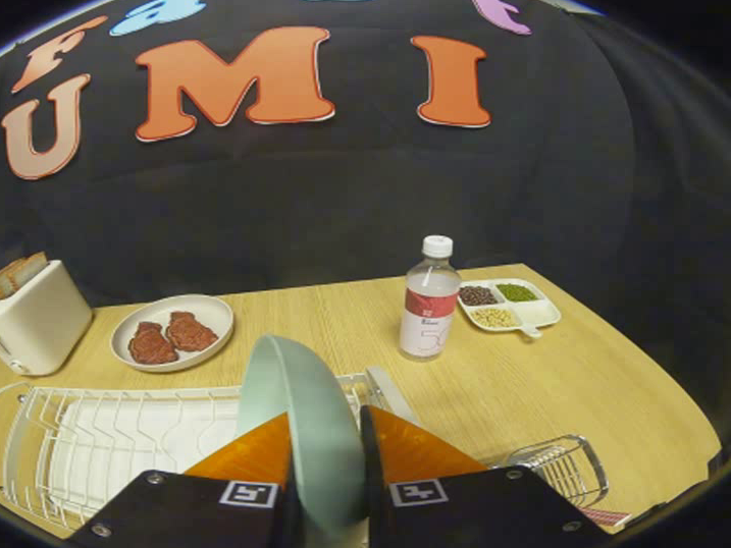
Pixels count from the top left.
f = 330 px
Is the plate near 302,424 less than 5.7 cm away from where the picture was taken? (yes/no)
no

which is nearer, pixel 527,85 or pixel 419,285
pixel 419,285

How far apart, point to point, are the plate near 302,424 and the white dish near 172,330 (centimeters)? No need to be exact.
42 cm

